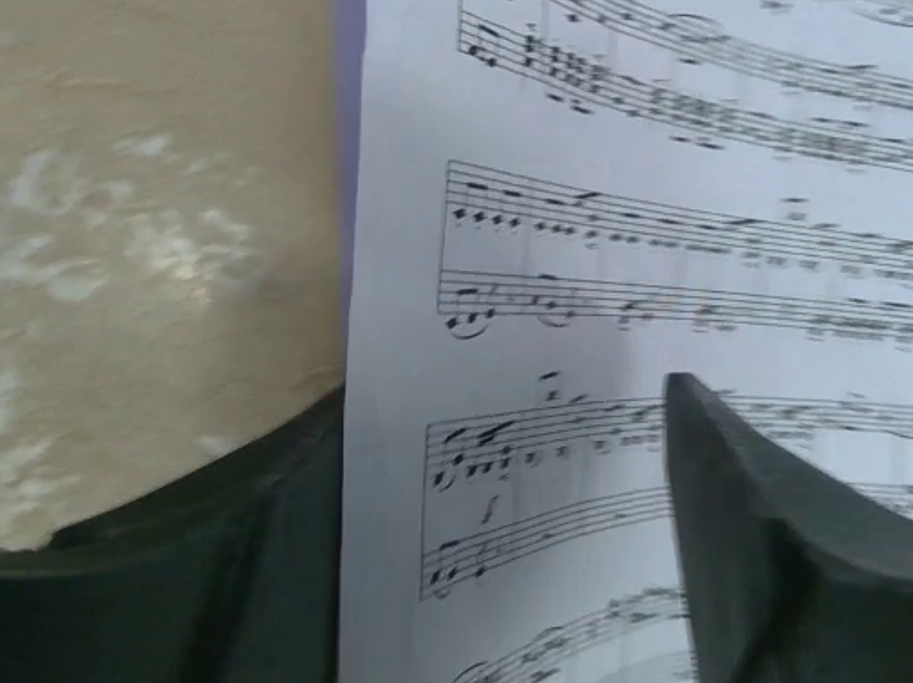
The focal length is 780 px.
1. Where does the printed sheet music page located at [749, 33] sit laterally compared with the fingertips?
Around 5.0 cm right.
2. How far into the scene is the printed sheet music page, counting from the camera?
18.5 cm, roughly.
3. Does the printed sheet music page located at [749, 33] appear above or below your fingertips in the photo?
The printed sheet music page located at [749, 33] appears above the fingertips in the photo.
